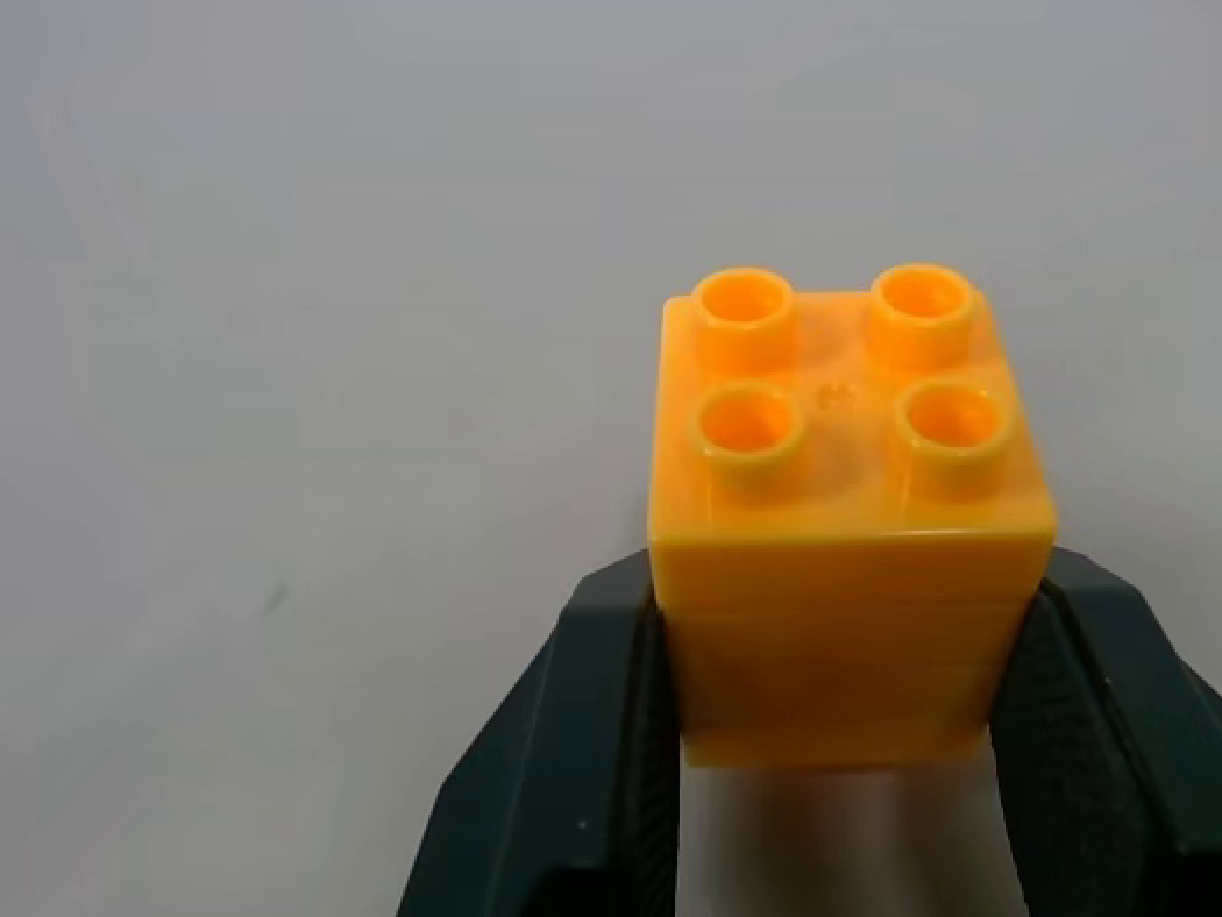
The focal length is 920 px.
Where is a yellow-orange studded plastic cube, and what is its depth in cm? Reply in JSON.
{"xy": [850, 527], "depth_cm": 7.2}
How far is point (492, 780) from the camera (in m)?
0.063
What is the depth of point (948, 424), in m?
0.078
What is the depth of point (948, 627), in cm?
7.8
